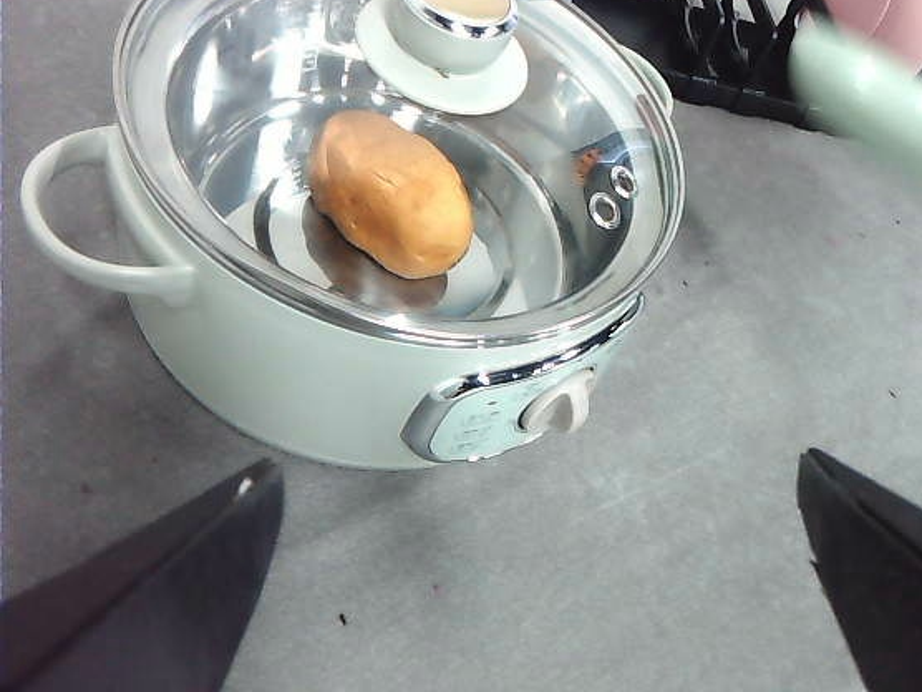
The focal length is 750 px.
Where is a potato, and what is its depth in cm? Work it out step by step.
Pixel: (385, 185)
Edges: (315, 138), (466, 247)
Apparent span = sqrt((466 - 315)^2 + (247 - 138)^2) = 186 px
True span ≈ 8.9 cm
Depth = focal length * true span / apparent span = 750 * 8.9 / 186 = 35.9 cm
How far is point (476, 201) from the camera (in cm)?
45.0
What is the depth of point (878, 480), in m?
0.488
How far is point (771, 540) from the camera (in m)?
0.435
